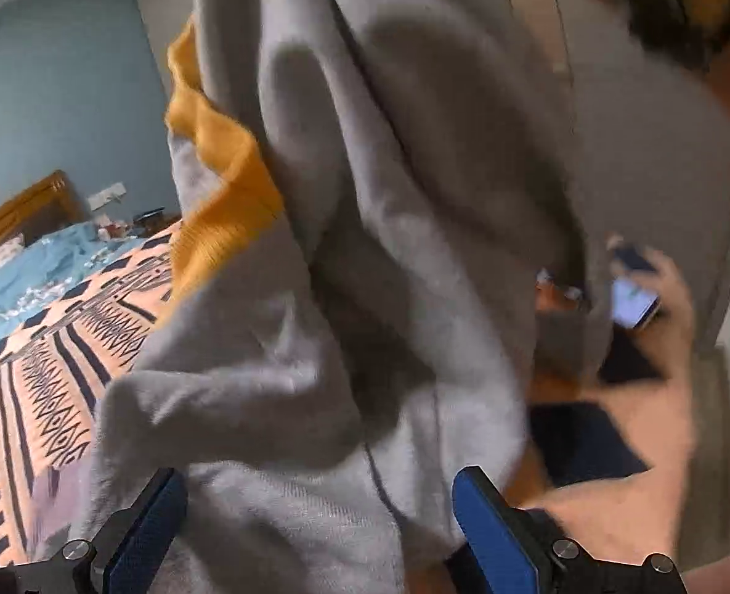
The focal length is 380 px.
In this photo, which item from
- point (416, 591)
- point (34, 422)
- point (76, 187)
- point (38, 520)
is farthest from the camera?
point (76, 187)

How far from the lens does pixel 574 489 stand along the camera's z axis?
145 millimetres

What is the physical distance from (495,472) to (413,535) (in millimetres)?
41

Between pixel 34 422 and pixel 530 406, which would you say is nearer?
pixel 530 406

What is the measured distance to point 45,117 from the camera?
1.464 meters

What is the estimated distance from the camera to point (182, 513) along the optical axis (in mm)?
88

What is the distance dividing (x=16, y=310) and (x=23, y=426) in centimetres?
107.3

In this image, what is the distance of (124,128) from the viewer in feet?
6.275

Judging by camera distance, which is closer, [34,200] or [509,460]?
[509,460]

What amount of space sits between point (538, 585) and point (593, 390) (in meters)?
0.186

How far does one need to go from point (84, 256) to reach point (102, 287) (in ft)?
3.581

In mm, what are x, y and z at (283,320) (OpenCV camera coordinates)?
(-28, 8, 129)

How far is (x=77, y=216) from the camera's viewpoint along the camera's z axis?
1716 mm

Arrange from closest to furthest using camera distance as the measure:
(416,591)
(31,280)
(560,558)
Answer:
(560,558) → (416,591) → (31,280)

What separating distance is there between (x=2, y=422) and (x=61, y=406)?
0.109m

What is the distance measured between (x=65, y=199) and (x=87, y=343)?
201.5 cm

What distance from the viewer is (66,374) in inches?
11.57

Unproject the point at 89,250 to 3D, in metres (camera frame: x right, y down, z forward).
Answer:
(-1.159, -0.258, 1.313)

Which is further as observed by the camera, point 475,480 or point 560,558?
point 475,480

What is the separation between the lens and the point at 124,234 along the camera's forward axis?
6.138 feet

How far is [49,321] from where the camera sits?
16.47 inches

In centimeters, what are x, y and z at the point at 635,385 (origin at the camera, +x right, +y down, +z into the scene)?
(17.8, 4.6, 19.7)

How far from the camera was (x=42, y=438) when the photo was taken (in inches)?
8.65
